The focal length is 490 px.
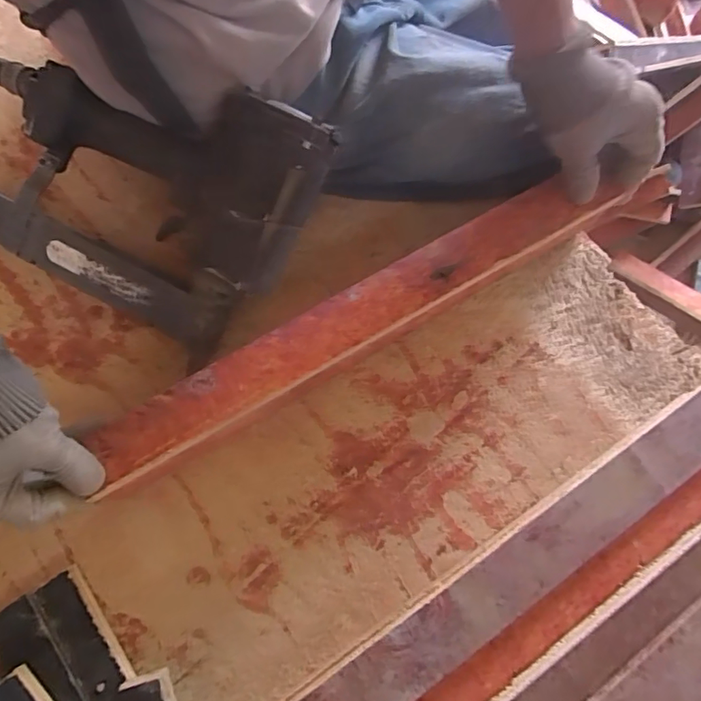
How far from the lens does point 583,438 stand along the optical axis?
44.9cm

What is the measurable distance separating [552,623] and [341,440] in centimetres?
22.0

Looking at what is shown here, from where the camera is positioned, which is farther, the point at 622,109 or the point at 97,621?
the point at 97,621

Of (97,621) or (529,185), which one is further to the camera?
(529,185)

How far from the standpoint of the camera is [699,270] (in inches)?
44.85

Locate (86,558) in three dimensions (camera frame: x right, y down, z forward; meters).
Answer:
(-0.220, 0.173, 0.412)

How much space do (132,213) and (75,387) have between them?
17.8 cm

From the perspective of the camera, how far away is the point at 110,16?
30.6 cm

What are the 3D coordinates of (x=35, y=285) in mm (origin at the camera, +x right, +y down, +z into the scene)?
(-306, -64, 470)

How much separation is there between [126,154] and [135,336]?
16.2 cm

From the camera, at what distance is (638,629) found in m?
0.394

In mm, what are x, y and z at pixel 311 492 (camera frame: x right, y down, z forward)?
(-34, 123, 431)

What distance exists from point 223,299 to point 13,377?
0.522 feet

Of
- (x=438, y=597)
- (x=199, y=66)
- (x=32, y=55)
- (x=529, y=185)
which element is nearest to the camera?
(x=199, y=66)

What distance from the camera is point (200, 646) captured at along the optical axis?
402 mm

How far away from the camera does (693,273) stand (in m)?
1.147

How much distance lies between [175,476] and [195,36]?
13.52 inches

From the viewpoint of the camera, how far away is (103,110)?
395 millimetres

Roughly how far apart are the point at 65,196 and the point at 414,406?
0.406 m

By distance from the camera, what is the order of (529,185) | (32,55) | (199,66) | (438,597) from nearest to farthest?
(199,66) → (438,597) → (529,185) → (32,55)

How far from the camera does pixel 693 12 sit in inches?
47.90

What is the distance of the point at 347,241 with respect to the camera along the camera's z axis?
0.484 m

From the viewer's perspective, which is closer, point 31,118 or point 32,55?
point 31,118
